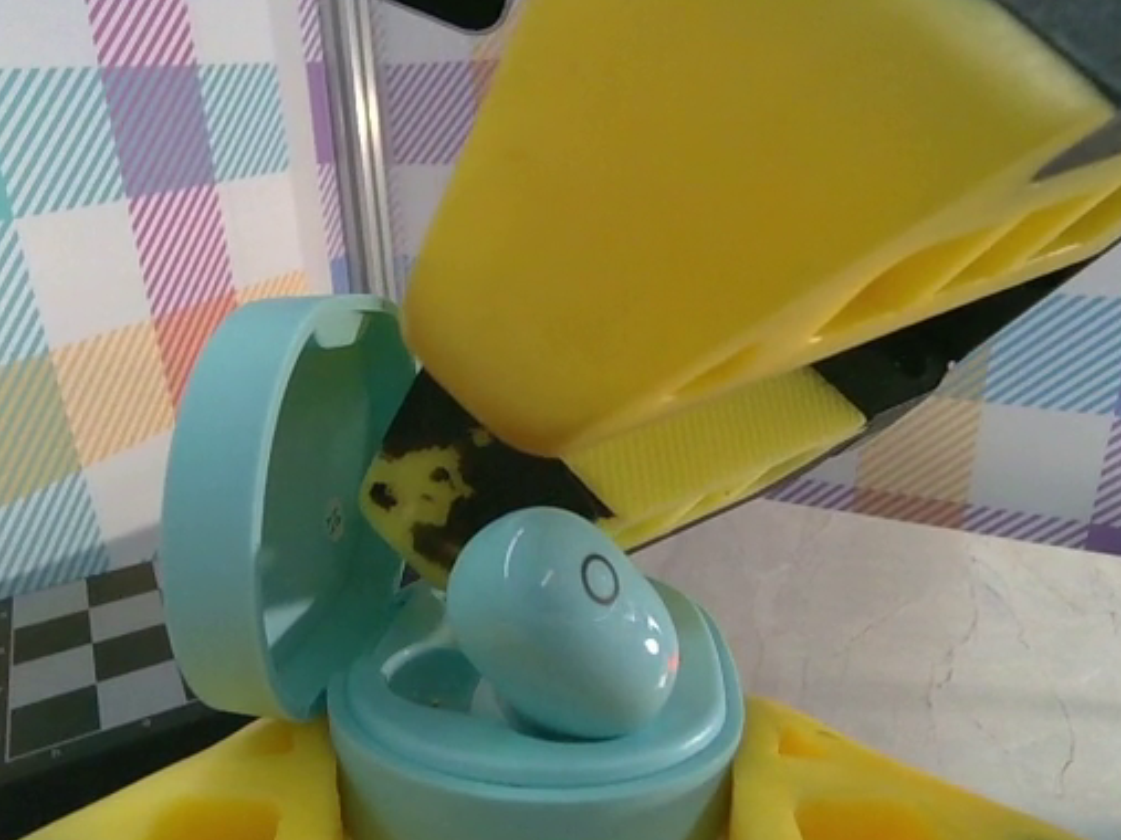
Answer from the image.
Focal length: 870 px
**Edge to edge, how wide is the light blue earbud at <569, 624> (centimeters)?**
2 centimeters.

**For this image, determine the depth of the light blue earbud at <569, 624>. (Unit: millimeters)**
67 millimeters.

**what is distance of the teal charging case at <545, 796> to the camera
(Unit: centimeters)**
6 centimeters.

